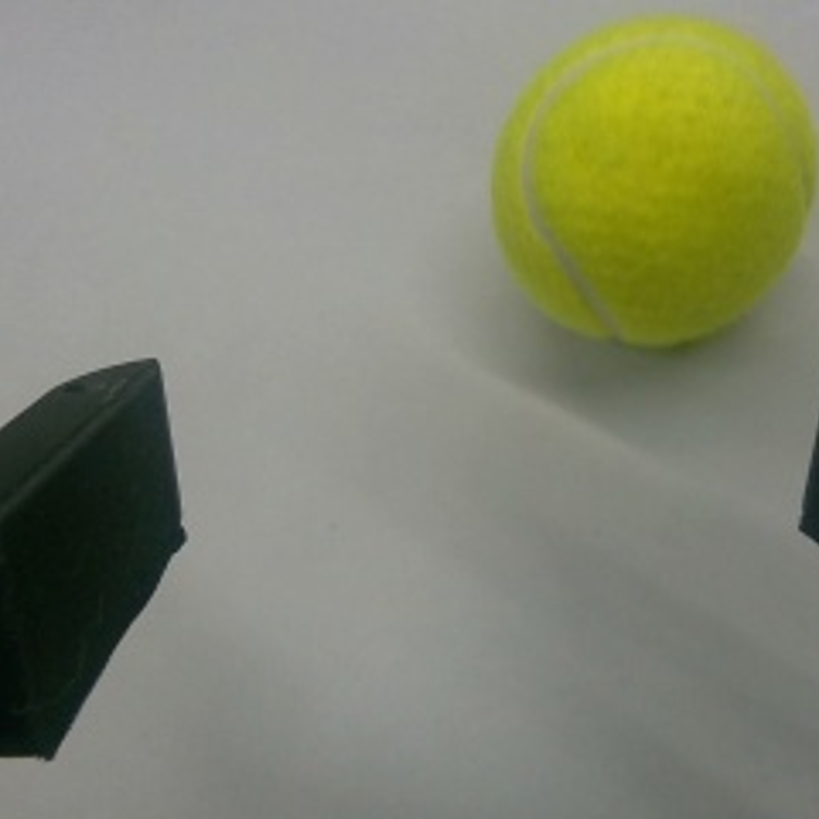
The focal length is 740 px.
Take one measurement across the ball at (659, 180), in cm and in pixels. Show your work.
Real span ~ 6.3 cm
Opposite edges: (493, 180), (817, 180)
Span in the image = 817 - 493 = 324 px
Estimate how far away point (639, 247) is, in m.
0.13
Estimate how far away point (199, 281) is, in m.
0.22
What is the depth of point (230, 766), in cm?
15.2
